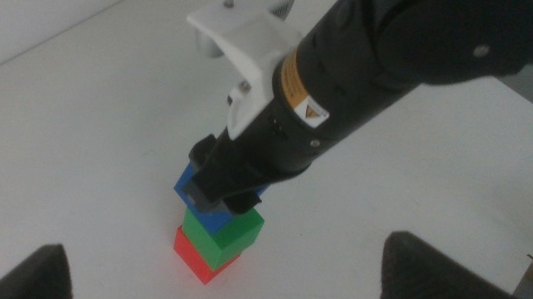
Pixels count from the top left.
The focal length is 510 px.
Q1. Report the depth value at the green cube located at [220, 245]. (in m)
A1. ~0.428m

